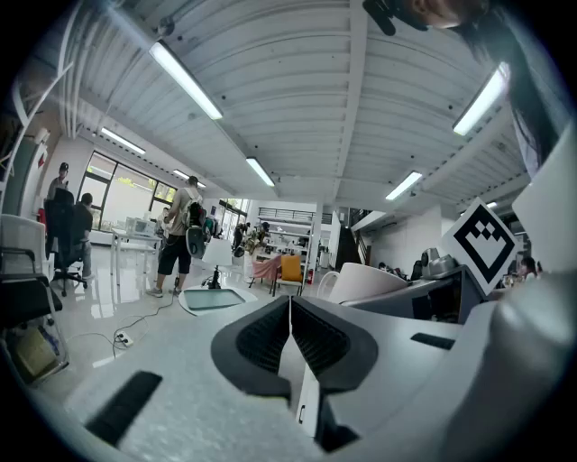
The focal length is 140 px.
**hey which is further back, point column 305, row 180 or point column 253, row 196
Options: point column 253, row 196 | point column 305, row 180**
point column 253, row 196

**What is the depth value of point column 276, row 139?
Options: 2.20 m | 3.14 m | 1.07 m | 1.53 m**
2.20 m

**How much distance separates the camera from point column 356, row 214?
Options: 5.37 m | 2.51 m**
5.37 m

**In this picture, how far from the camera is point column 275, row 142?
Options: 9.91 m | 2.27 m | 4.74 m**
2.27 m

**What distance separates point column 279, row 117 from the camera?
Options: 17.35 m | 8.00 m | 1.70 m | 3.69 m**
1.70 m

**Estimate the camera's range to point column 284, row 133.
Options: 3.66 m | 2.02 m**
2.02 m

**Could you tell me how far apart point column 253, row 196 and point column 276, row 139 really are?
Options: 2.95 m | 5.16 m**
2.95 m

